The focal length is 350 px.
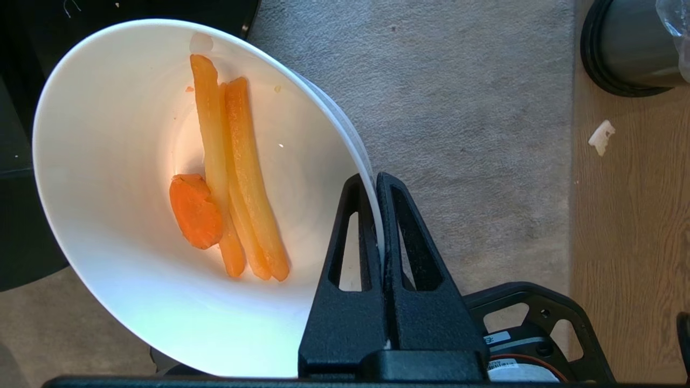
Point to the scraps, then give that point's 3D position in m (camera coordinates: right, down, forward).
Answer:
(231,178), at (-0.044, -0.006, 0.132)

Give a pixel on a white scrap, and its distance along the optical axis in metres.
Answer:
[601,137], 0.695 metres

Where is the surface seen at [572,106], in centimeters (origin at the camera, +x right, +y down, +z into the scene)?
(44.7, -17.7, 68.2)

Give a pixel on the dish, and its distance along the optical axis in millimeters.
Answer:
(134, 161), 136 millimeters

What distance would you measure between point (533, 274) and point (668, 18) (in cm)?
56.2

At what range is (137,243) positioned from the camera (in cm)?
13.9

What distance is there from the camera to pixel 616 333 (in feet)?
2.676

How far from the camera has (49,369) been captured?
96.5cm

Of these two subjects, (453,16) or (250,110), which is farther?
(453,16)

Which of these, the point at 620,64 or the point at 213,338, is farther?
the point at 620,64

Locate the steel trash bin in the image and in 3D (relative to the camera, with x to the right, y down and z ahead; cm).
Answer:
[630, 48], at (47.5, -24.7, 57.4)

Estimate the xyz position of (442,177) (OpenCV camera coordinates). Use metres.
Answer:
(0.202, -0.038, 0.737)

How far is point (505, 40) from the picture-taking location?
658mm

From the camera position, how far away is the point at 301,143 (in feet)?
0.440

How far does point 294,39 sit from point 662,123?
29.56 inches

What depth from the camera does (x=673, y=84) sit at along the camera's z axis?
0.580 meters

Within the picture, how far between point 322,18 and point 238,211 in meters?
0.637

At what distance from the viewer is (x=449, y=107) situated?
2.290 ft

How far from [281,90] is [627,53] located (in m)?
0.712

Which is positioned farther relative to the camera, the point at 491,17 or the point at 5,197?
the point at 491,17

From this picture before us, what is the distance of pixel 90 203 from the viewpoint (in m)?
0.125
